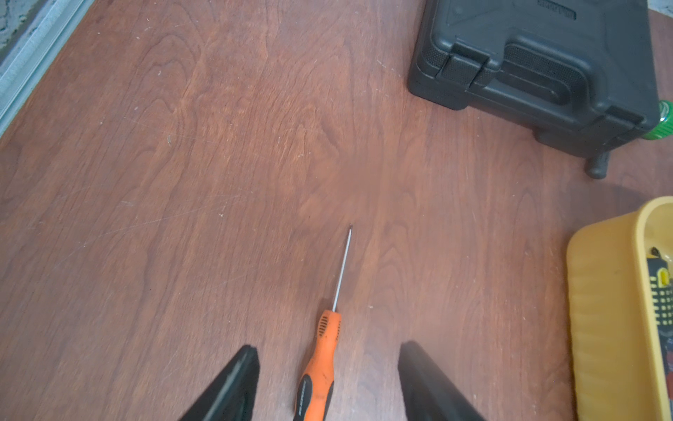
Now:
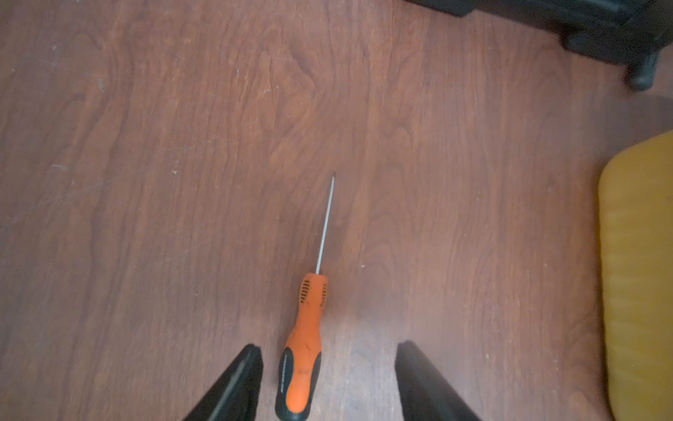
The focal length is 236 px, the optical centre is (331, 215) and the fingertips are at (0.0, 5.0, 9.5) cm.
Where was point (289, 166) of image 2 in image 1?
[315, 217]
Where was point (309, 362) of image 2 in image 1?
[324, 389]
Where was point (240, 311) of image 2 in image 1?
[265, 339]
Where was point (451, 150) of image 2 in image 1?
[446, 214]
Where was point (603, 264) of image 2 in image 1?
[571, 322]
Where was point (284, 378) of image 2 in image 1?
[302, 402]
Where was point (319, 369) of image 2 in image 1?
[331, 397]
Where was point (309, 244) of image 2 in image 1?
[327, 284]
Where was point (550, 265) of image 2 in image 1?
[527, 318]
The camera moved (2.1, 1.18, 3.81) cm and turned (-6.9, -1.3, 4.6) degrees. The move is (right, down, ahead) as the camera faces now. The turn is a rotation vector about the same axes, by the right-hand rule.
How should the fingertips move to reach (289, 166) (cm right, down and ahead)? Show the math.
In image 1: (315, 217)
Lens distortion: small
Corrected for the turn = (315, 217) rotated by (6.9, 1.3, -4.6) degrees = (319, 190)
Disparity in x = 319 - 289 = 30 px
Pixels from centre = 319 - 331 = -12 px
Depth = (focal length * move right - pixels from centre * move ahead) / disparity = (236 * 2.1 - (-12) * 3.81) / 30 = (495.6 - (-45.72)) / 30 = 541.32 / 30 = 18.0 cm
Right of the camera ≈ -3.2 cm
Down from the camera ≈ -3.6 cm
Offset = (right, down, depth) - fingertips = (-3.2, -3.6, 18.0) - (0.0, 5.0, 9.5) = (-3.2, -8.6, 8.5) cm
Would the fingertips close on that exact spot? no
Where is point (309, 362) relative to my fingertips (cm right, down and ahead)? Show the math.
In image 1: (324, 389)
Lens distortion: small
Corrected for the turn = (324, 389) rotated by (6.9, 1.3, -4.6) degrees = (342, 348)
Disparity in x = 342 - 309 = 33 px
Pixels from centre = 342 - 331 = 11 px
Depth = (focal length * move right - pixels from centre * move ahead) / disparity = (236 * 2.1 - 11 * 3.81) / 33 = (495.6 - 41.91) / 33 = 453.69 / 33 = 13.7 cm
Right of the camera ≈ -1.3 cm
Down from the camera ≈ 7.9 cm
Offset = (right, down, depth) - fingertips = (-1.3, 7.9, 13.7) - (0.0, 5.0, 9.5) = (-1.3, 2.9, 4.2) cm
Would the fingertips close on that exact spot? no
